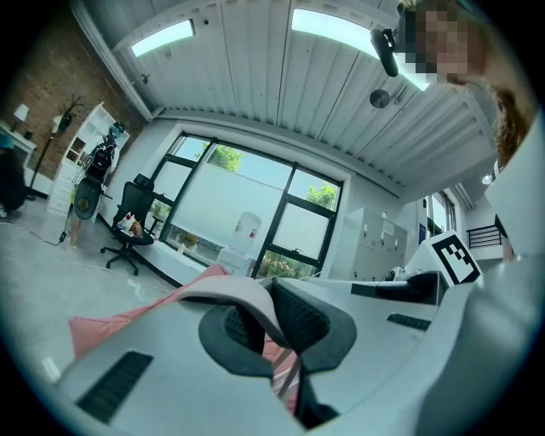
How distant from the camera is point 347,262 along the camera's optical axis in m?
1.334

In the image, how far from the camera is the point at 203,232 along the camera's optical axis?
2008 millimetres

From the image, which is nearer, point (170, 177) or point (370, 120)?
point (370, 120)

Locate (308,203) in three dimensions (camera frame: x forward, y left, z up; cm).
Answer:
(212.9, -63.6, 20.4)

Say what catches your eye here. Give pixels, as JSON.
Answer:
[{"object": "pale pink backpack strap", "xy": [234, 294]}]

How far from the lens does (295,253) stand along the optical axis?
198.1cm

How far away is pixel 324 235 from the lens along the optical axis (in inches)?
81.01

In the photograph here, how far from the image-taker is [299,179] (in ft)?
7.440

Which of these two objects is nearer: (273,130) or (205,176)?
(273,130)

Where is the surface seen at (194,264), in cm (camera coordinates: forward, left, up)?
(171.9, 114.8, -74.3)

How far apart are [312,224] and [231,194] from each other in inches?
57.36

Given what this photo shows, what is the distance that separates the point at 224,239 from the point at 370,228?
2.075m

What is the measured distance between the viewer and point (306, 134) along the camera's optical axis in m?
1.968

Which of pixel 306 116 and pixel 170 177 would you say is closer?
pixel 306 116

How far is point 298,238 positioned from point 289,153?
1.444 metres

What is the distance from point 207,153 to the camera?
2259 mm

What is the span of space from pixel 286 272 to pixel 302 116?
95.83 inches

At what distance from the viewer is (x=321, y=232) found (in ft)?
6.779
